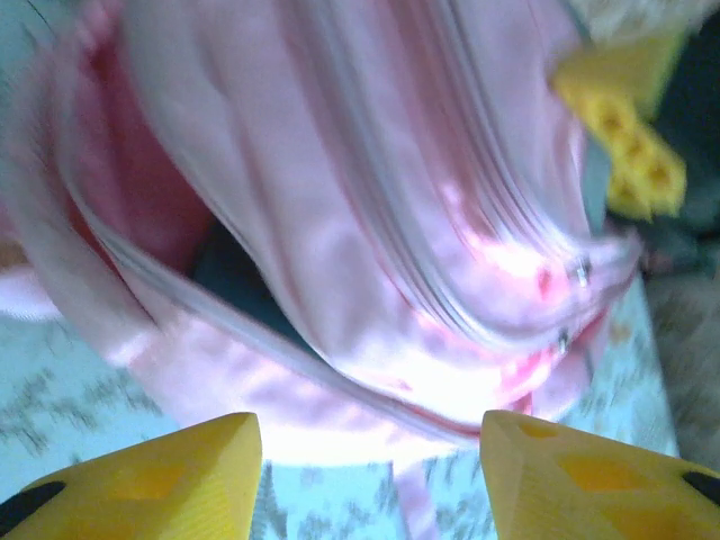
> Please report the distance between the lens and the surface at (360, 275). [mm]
155 millimetres
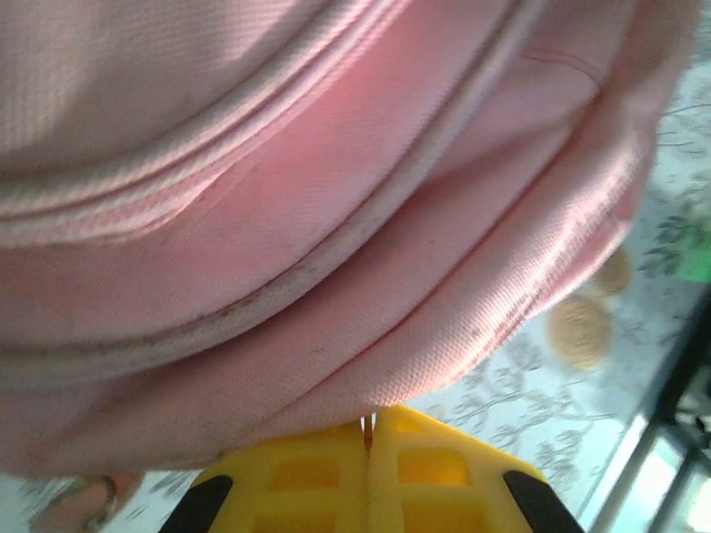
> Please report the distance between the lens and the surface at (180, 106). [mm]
84 millimetres
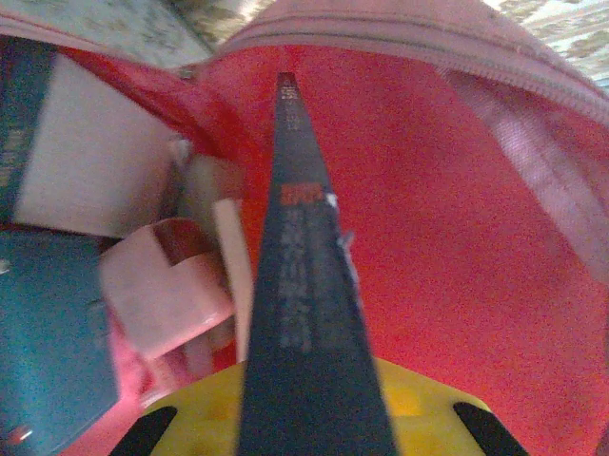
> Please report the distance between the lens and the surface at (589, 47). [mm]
631 millimetres
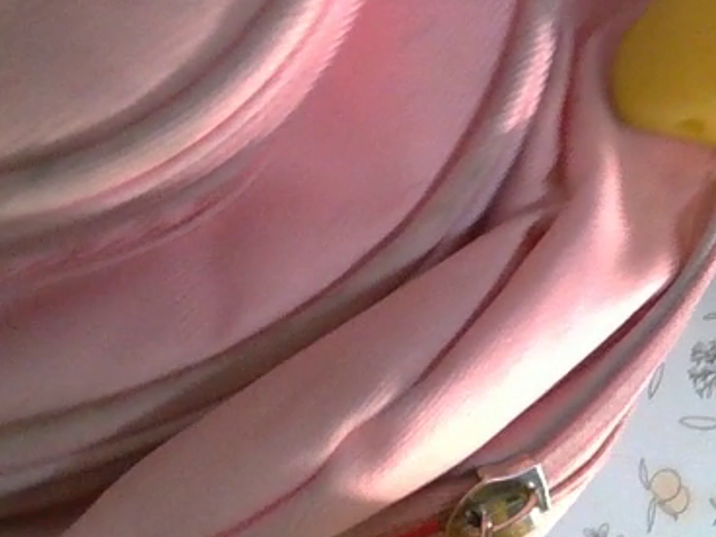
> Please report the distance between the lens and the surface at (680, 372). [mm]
210 millimetres
